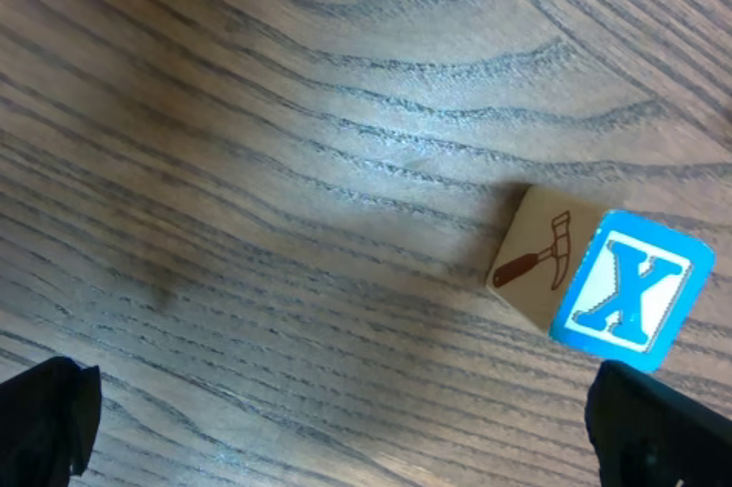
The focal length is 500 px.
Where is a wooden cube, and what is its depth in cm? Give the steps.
Position in the image: (597, 272)
Edge pixels: (570, 344), (624, 212)
Span in pixels = √((624 − 570)² + (344 − 212)²) = 143 px
Actual span ≈ 3.0 cm
Distance = focal length × actual span ÷ span in pixels = 500 × 3.0 ÷ 143 = 10.5 cm
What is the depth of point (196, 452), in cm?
13.5
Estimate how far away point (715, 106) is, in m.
0.13
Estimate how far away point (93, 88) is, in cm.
11.3
